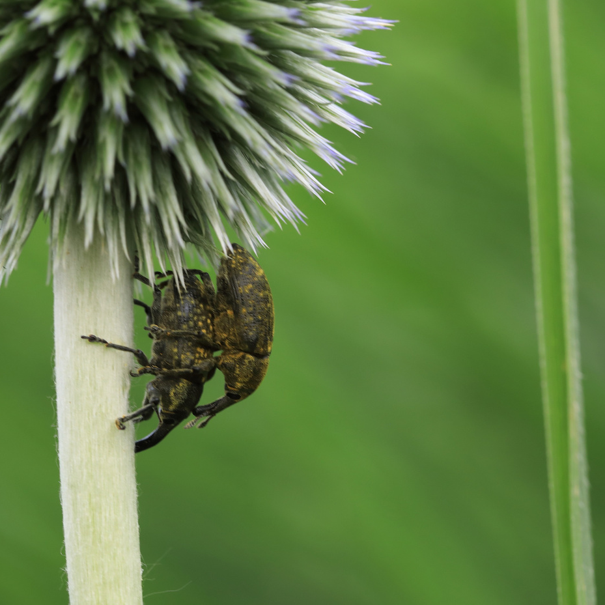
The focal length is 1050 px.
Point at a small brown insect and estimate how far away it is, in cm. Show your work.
Position in the image: (235, 330)
Edges: (210, 421), (245, 250)
Size in pixels = sqrt((245 - 210)**2 + (421 - 250)**2) = 175 px
Actual size ~ 1.3 cm
Depth = focal length * actual size / size in pixels = 1050 * 1.3 / 175 = 7.8 cm
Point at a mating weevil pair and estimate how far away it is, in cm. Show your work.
Position in the image: (199, 340)
Edges: (136, 450), (254, 260)
Size in pixels = sqrt((254 - 136)**2 + (450 - 260)**2) = 224 px
Actual size ~ 1.6 cm
Depth = focal length * actual size / size in pixels = 1050 * 1.6 / 224 = 7.5 cm
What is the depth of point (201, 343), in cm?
7.6
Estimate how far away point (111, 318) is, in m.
0.070
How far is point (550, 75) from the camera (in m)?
0.065
